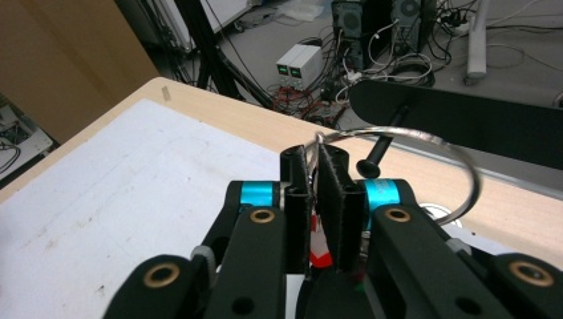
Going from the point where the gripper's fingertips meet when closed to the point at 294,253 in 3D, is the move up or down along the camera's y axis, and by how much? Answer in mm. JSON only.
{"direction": "down", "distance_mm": 21}

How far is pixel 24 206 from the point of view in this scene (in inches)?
17.70

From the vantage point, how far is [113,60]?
1733 mm

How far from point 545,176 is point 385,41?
1019mm

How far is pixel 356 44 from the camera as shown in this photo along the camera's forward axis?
4.931 feet

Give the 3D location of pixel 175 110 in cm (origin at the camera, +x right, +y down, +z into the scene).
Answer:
(-19.1, -8.7, 52.3)

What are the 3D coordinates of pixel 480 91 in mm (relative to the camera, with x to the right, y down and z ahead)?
(872, -298, 1256)

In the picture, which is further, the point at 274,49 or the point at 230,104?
the point at 274,49

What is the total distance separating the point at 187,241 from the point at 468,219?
0.961ft

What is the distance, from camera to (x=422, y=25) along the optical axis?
147.6 centimetres

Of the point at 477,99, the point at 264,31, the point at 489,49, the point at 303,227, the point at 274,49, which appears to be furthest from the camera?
the point at 264,31

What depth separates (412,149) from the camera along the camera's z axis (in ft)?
1.188

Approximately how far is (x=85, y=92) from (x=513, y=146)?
2.051 m

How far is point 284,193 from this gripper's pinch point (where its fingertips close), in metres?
0.030

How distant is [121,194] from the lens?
0.410 m

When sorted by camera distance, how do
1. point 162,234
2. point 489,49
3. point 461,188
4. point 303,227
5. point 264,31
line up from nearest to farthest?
1. point 303,227
2. point 461,188
3. point 162,234
4. point 489,49
5. point 264,31

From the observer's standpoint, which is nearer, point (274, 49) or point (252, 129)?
point (252, 129)

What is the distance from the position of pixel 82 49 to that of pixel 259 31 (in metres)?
1.251

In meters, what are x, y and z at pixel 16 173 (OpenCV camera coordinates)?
(-1.538, 0.083, 1.666)

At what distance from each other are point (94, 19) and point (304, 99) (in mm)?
1242

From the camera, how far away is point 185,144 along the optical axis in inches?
17.70

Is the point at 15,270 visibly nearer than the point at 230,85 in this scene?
Yes

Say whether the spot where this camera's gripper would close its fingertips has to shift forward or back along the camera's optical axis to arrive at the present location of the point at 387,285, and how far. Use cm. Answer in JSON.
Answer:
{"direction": "back", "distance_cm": 4.6}

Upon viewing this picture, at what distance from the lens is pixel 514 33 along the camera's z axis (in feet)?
4.756

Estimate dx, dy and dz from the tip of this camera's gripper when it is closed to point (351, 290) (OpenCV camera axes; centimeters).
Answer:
(5.2, 10.8, 13.8)

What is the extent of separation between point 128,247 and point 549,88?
1.571 metres

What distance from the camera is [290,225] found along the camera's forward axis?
0.269 ft
